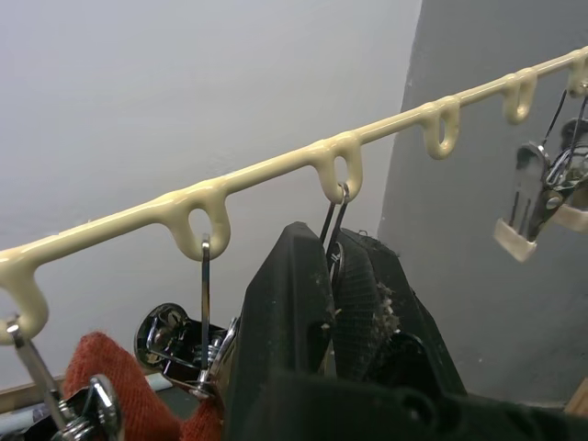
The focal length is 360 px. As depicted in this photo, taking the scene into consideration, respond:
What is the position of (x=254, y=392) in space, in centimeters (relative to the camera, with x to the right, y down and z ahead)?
(-0.7, 2.9, 6.1)

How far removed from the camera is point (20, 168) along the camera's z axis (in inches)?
22.27

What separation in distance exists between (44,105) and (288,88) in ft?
1.307

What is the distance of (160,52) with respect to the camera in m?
0.582

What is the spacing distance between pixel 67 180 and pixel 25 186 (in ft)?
0.203

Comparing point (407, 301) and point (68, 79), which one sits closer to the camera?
point (407, 301)

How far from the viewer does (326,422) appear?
4.6 centimetres

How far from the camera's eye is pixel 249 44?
0.618m

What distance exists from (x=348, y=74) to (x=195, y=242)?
68.3 cm

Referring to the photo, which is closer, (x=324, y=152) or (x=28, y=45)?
(x=324, y=152)

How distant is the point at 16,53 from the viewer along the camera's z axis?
50.5cm

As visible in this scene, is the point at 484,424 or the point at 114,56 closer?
the point at 484,424

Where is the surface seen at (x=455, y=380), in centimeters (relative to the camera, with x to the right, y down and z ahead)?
(2.8, 2.7, 6.1)

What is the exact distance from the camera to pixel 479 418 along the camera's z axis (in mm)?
50

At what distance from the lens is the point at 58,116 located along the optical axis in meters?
0.556

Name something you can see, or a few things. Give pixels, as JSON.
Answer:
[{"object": "metal clip", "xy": [333, 241]}]

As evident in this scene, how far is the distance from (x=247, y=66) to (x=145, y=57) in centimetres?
16.9

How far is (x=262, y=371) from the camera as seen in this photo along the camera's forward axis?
61mm
